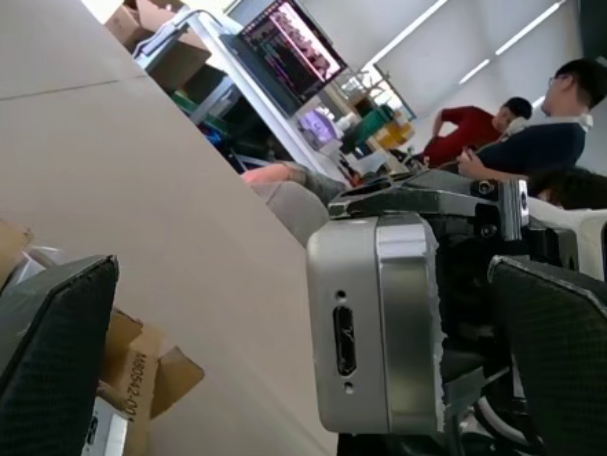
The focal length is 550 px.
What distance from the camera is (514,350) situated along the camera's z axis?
101 millimetres

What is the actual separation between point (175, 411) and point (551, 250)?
0.757 feet

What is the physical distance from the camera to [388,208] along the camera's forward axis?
5.62 inches

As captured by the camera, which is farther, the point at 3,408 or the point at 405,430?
the point at 405,430

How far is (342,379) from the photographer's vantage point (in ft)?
0.37

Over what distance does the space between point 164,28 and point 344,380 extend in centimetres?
169.5

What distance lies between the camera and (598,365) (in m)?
0.08

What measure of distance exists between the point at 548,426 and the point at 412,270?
35 mm

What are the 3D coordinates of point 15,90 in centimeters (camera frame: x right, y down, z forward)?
(-22.1, -10.6, 39.8)

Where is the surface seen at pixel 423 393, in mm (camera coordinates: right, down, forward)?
(23, 33, 109)

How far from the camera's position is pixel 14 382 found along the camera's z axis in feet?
0.19

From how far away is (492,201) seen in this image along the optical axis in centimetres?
16.7

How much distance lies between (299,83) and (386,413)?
170.0 cm

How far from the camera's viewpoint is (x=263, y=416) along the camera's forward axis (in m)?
0.39

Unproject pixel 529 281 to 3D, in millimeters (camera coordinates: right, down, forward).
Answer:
(38, 9, 95)

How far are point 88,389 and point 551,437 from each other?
0.07 m

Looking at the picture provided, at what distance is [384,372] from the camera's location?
0.11 metres

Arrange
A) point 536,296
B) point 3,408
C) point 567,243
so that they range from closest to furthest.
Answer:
point 3,408 < point 536,296 < point 567,243

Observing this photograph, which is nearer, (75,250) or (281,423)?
(75,250)

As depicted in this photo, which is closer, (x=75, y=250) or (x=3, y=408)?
(x=3, y=408)

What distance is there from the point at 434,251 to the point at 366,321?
0.77 inches

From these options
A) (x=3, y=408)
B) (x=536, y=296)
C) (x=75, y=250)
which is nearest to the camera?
(x=3, y=408)

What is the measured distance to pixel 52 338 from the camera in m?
0.07
